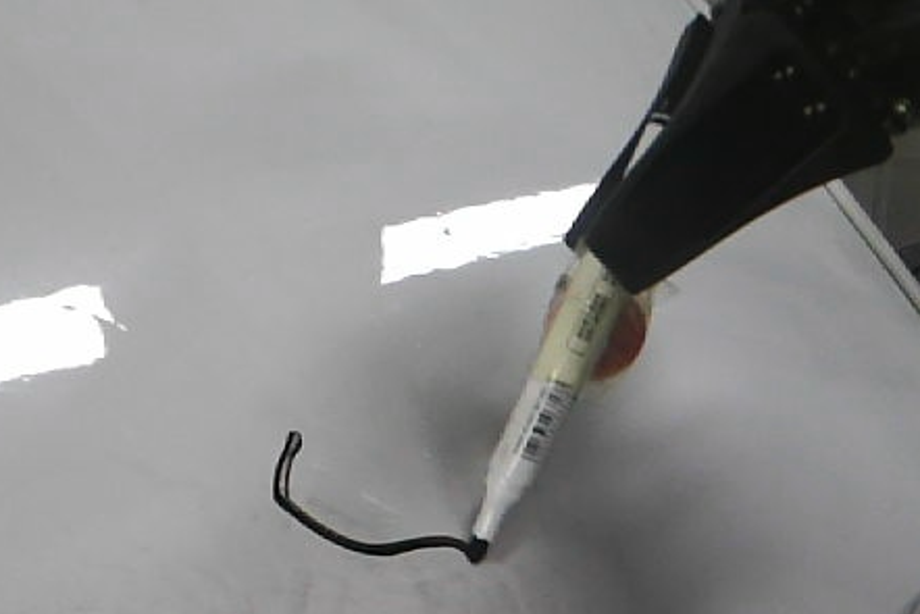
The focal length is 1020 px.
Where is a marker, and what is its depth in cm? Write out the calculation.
Pixel: (577, 338)
Edge pixels: (469, 543), (606, 269)
Size in the image = sqrt((606 - 469)^2 + (543 - 269)^2) = 306 px
Actual size: about 8.6 cm
Depth = focal length * actual size / size in the image = 1020 * 8.6 / 306 = 28.7 cm
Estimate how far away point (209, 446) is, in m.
0.256
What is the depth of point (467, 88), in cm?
43.5
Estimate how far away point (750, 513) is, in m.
0.399
